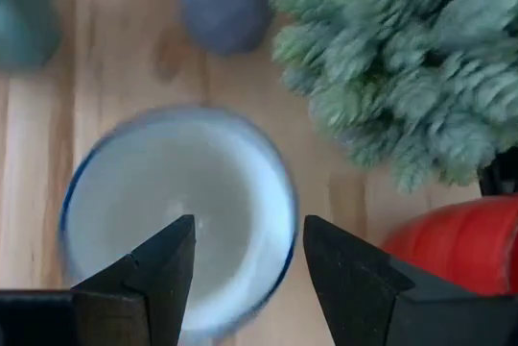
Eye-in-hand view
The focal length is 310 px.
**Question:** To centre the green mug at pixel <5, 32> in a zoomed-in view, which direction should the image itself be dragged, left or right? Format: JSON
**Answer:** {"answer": "right"}

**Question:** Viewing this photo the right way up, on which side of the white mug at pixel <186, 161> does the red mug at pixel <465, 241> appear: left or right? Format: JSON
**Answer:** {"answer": "right"}

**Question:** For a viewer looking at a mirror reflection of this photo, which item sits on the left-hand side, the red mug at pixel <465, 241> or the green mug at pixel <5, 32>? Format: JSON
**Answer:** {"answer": "the red mug"}

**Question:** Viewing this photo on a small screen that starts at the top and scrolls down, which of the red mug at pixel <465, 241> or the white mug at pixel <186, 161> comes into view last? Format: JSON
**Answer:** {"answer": "the red mug"}

